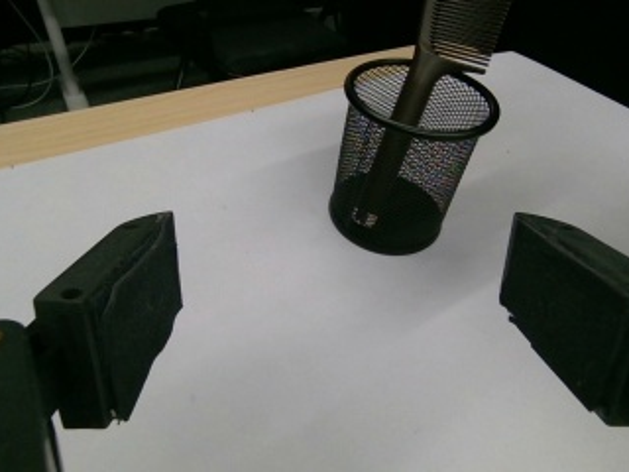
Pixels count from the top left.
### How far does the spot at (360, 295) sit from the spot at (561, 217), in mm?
The vector from the spot at (561, 217) to the spot at (360, 295) has a length of 191 mm.

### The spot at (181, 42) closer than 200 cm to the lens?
yes

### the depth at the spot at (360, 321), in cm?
In camera coordinates, the spot at (360, 321) has a depth of 25.2 cm.

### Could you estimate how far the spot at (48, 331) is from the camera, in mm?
The depth of the spot at (48, 331) is 68 mm.

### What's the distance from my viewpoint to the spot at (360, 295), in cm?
From where the picture was taken, the spot at (360, 295) is about 26.5 cm away.

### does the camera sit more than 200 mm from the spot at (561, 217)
yes

